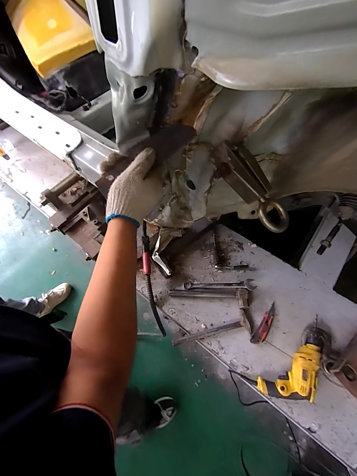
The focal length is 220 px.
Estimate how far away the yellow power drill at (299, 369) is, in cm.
74.3
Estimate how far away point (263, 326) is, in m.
0.822
